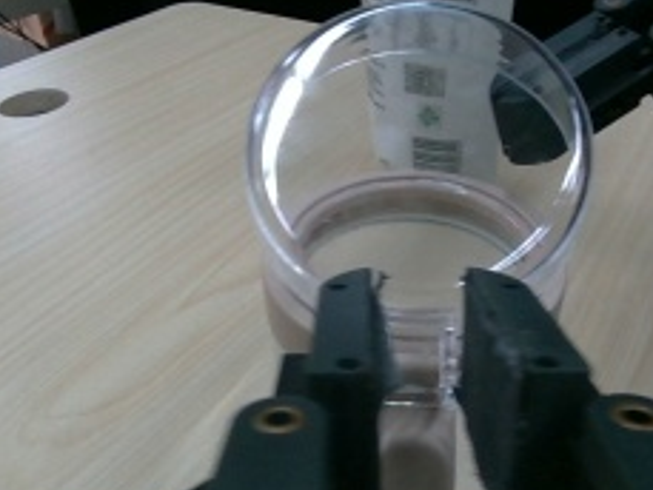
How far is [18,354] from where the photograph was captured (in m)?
0.266

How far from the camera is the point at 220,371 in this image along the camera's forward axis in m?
0.254

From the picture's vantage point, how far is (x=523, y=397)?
0.073 meters

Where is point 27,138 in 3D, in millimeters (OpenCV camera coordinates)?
(-196, -70, 426)

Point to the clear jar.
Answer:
(420,203)

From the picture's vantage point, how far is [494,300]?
0.094 metres

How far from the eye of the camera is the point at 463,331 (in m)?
0.102

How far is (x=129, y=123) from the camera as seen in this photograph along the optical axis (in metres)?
0.437

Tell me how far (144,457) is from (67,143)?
261mm

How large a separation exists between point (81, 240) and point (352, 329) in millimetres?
275

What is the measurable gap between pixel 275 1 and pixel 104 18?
0.443 m

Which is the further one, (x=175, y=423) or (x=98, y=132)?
(x=98, y=132)

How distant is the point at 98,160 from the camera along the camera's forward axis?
0.397 meters

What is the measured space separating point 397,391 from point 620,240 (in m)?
0.259

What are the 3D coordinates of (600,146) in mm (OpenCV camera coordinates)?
(178, -64, 393)

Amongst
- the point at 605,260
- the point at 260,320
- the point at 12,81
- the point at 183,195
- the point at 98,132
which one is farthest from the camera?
the point at 12,81

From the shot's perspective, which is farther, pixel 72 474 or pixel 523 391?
pixel 72 474

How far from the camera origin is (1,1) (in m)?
1.481
